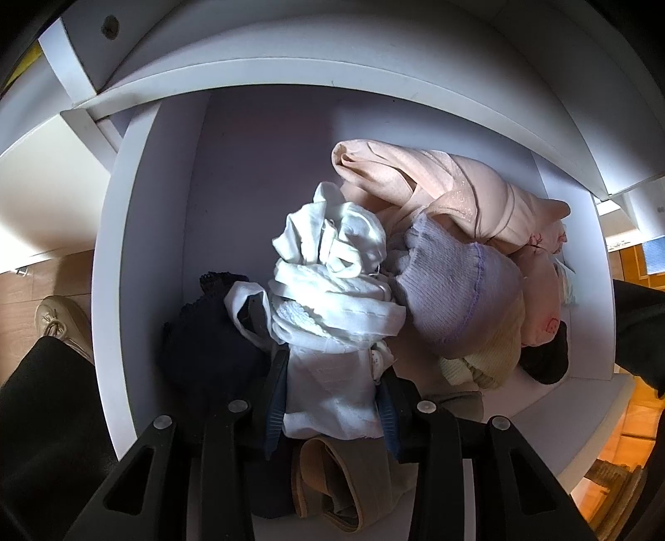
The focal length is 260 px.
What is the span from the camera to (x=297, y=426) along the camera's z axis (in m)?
0.105

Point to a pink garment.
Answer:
(457,195)

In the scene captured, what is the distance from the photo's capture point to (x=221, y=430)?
0.068 m

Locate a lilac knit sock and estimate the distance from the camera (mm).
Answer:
[457, 287], 129 mm

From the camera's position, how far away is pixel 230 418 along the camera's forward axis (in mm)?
73

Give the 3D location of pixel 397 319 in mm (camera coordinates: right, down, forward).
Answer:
(30, 13, 108)

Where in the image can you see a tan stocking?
(328, 478)

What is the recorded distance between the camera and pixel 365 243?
118 mm

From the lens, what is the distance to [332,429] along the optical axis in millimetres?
102

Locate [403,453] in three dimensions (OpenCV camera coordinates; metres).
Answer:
(0.023, 0.052, 0.067)

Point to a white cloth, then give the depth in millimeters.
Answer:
(332, 333), 108 millimeters

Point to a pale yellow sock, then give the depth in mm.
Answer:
(494, 353), 142 mm

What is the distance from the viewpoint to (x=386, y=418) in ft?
0.282

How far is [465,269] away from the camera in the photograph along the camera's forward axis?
0.429 feet

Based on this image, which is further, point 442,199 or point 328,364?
point 442,199

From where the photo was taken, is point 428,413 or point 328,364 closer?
point 428,413

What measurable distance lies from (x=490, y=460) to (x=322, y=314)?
8.6 centimetres

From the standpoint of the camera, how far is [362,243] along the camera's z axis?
0.117 m

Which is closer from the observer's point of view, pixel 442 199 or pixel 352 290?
pixel 352 290

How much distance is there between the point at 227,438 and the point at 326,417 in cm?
5.0

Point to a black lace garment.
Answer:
(208, 333)

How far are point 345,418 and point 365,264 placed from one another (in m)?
0.069
